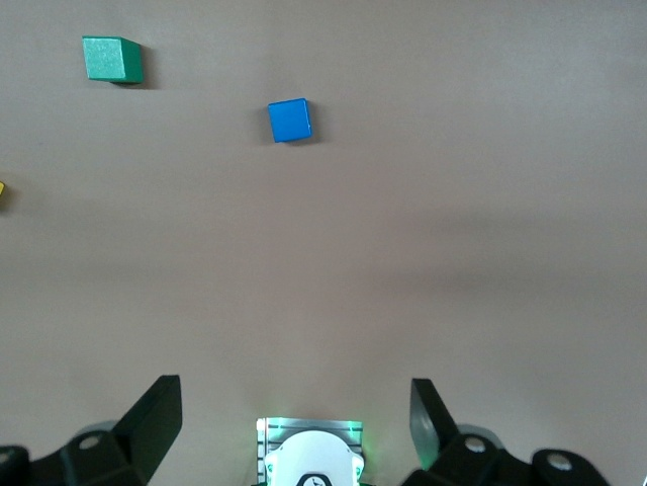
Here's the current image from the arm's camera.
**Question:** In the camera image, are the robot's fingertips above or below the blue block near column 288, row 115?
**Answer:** In the camera image, the robot's fingertips are below the blue block near column 288, row 115.

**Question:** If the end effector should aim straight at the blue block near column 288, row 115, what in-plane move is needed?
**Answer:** It needs 3.4 cm left and 18.6 cm up.

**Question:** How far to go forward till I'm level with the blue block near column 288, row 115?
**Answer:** Close to 37.0 cm.

